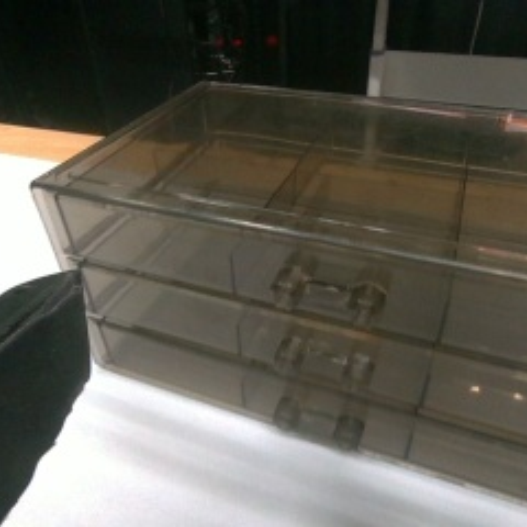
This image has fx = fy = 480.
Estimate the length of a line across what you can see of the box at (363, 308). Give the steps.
True span ~ 15.8 cm
Endpoints: (323, 442), (425, 106)
Apparent span = sqrt((425 - 323)**2 + (442 - 106)**2) = 351 px
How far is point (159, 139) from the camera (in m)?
0.229
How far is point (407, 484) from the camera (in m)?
0.188
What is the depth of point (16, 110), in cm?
136.6
